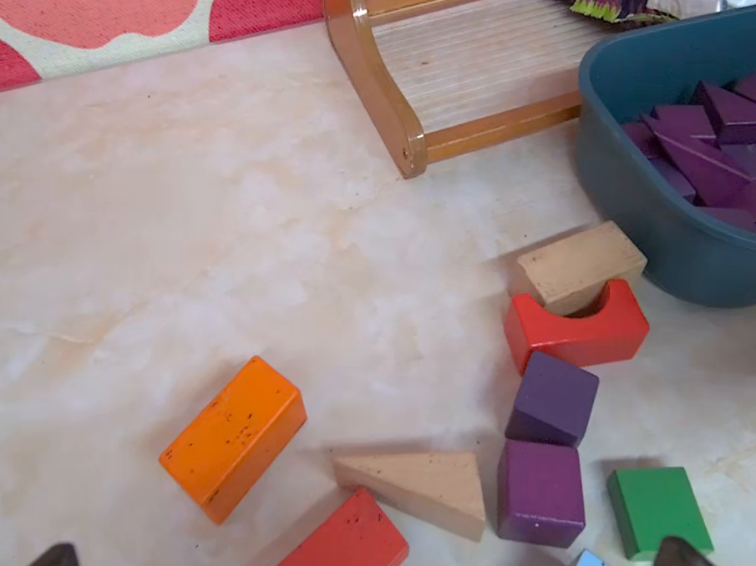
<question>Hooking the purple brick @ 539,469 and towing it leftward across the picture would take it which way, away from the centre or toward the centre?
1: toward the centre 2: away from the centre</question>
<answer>1</answer>
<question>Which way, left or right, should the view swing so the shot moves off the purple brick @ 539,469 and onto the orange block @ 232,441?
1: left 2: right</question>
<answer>1</answer>
